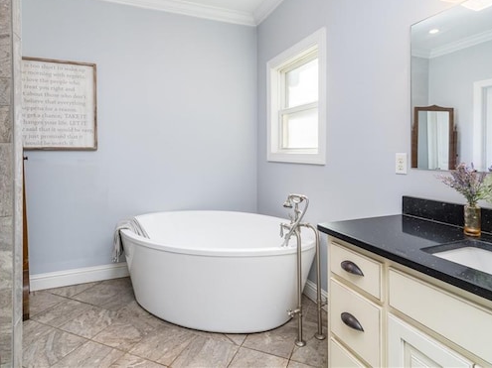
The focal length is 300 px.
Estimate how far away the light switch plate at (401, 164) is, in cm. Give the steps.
Edge pixels: (401, 152), (401, 174)
True span ~ 11.9 cm
Apparent span = 174 - 152 = 22 px
Depth = focal length * true span / apparent span = 300 * 11.9 / 22 = 162.3 cm
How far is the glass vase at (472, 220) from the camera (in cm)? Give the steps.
Edge pixels: (472, 206), (472, 236)
True span ~ 12.3 cm
Apparent span = 236 - 206 = 30 px
Depth = focal length * true span / apparent span = 300 * 12.3 / 30 = 123.0 cm
